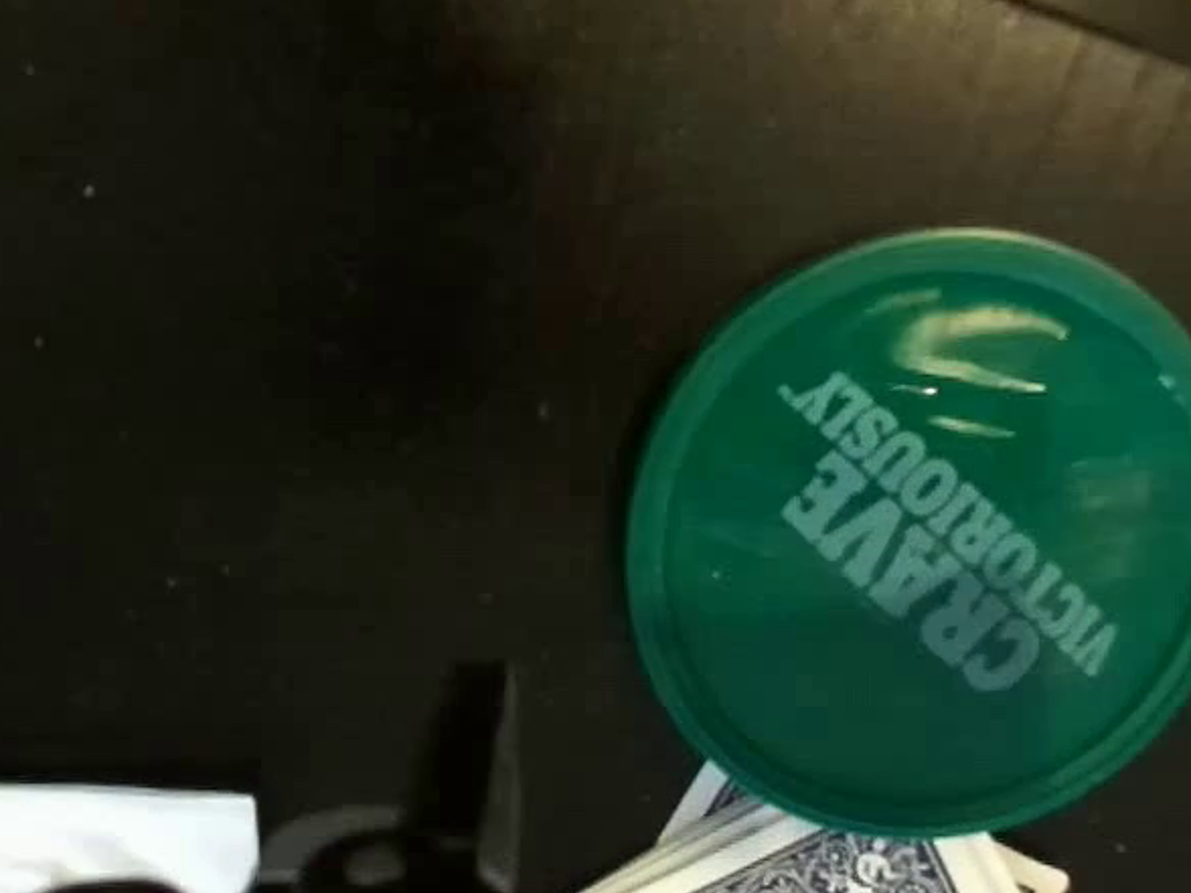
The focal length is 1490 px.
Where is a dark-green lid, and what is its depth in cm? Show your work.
Location: (938, 531)
Opposite edges: (935, 233), (935, 837)
Apparent span = 837 - 233 = 604 px
Real span ≈ 8.8 cm
Depth = focal length × real span / apparent span = 1490 × 8.8 / 604 = 21.7 cm
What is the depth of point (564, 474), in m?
0.208
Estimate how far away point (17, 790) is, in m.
0.215
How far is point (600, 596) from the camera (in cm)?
21.5
